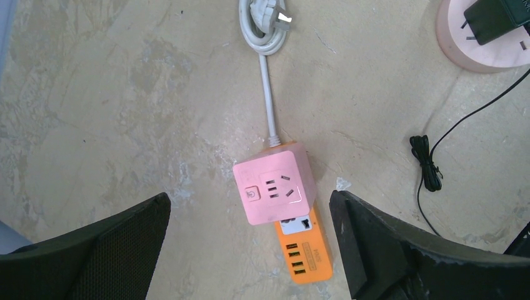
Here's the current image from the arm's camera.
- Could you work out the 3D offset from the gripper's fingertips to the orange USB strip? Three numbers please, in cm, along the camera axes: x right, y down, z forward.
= 4.3, 6.7, 14.9
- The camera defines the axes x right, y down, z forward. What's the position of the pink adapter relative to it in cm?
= 0.5, 2.5, 23.3
